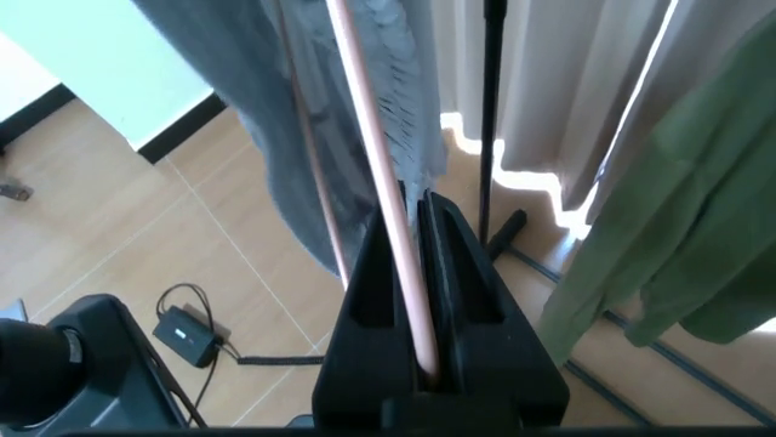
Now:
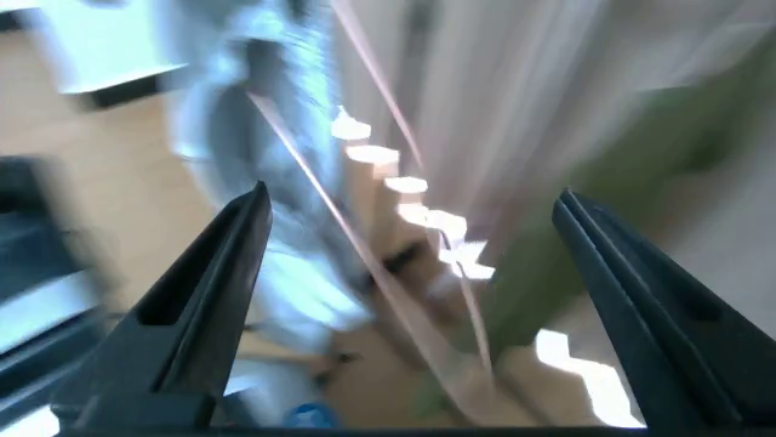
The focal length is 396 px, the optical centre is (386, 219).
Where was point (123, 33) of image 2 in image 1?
[157, 74]
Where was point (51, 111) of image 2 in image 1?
[123, 170]
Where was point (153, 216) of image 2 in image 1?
[242, 251]
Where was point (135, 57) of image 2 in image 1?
[176, 93]
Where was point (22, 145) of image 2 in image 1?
[111, 211]
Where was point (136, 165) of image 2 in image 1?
[211, 203]
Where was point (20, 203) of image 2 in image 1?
[108, 363]
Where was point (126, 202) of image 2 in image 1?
[214, 243]
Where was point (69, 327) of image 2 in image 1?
out of view
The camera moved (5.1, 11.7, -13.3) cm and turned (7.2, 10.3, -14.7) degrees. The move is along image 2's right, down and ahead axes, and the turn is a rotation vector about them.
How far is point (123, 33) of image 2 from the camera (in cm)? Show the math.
Match in image 1: (157, 74)
Lens distortion: small
Without the rotation = (157, 74) rotated by (-7.2, -10.3, 14.7) degrees = (109, 49)
Shift in y = 49 − 33 = 16 px
Pixels from centre = 49 − 219 = -170 px
Depth = (focal length × move down − pixels from centre × move ahead) / shift = (396 × 11.7 − (-170) × (-13.3)) / 16 = (4633.2 − 2261) / 16 = 2372.2 / 16 = 148.3 cm
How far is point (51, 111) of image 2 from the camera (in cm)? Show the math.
Match in image 1: (123, 170)
Lens distortion: small
Without the rotation = (123, 170) rotated by (-7.2, -10.3, 14.7) degrees = (32, 133)
Shift in y = 133 − 111 = 22 px
Pixels from centre = 133 − 219 = -86 px
Depth = (focal length × move down − pixels from centre × move ahead) / shift = (396 × 11.7 − (-86) × (-13.3)) / 22 = (4633.2 − 1143.8) / 22 = 3489.4 / 22 = 158.6 cm
